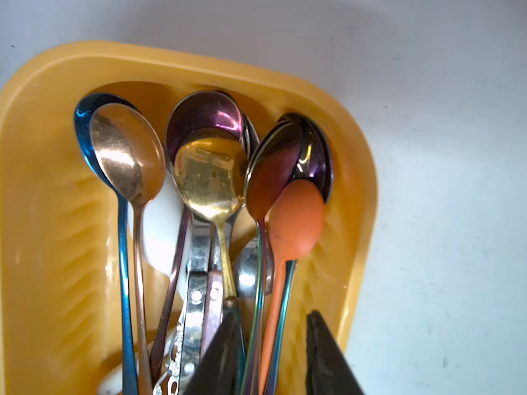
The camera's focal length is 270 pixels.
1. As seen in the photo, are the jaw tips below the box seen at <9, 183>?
yes
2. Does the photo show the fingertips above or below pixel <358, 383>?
above
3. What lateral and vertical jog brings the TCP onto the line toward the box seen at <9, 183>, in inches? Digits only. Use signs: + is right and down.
(-4, -1)
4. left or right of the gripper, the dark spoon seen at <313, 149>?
right
